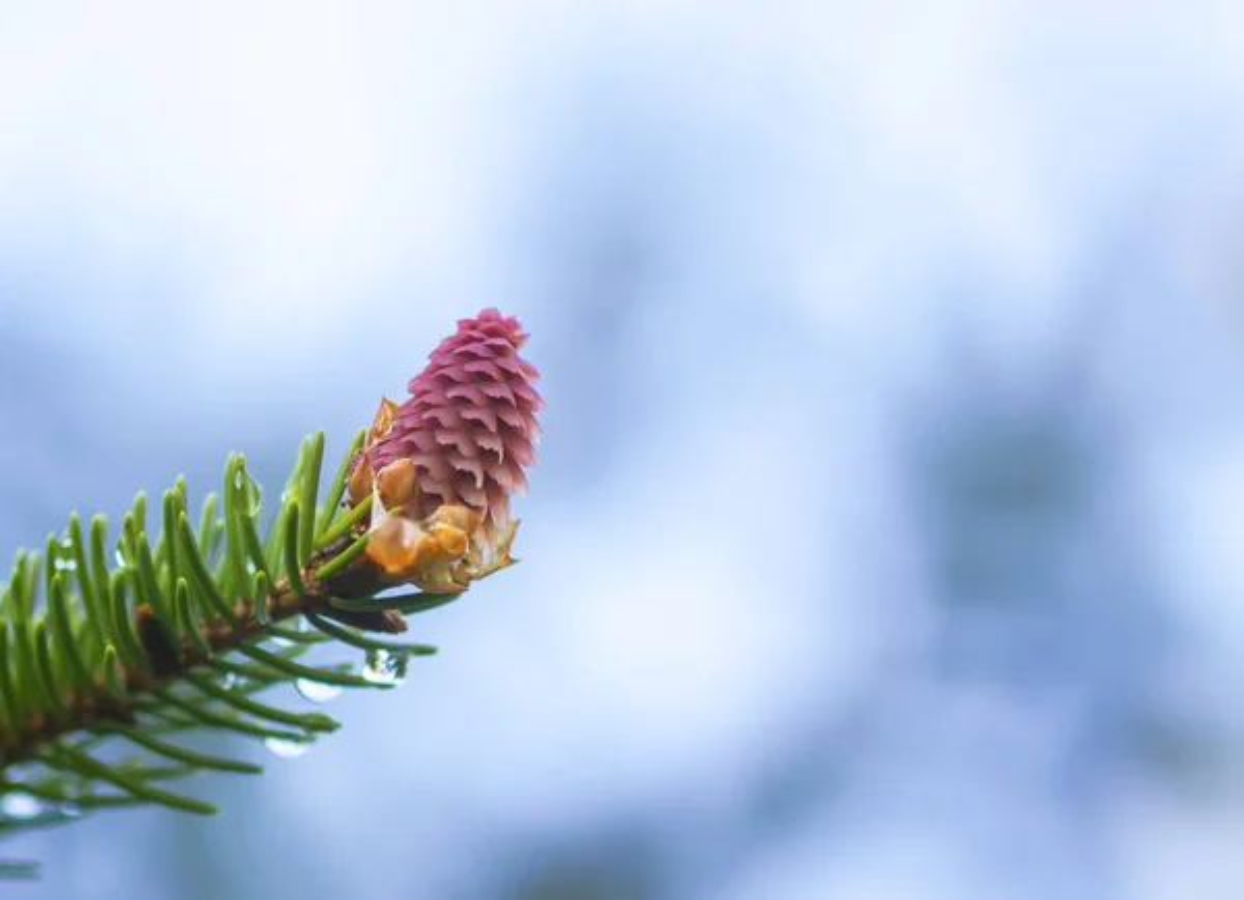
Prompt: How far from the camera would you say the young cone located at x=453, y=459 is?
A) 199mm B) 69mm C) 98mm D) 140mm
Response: A)

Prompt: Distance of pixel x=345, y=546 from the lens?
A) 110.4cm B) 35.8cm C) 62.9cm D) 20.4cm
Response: D)

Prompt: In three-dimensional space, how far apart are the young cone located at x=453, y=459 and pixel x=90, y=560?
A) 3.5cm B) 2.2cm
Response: A)

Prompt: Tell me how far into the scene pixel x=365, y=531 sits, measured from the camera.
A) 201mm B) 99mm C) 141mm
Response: A)

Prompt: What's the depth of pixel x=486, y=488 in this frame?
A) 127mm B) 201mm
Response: B)

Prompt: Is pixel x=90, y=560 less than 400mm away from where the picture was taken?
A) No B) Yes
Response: B)

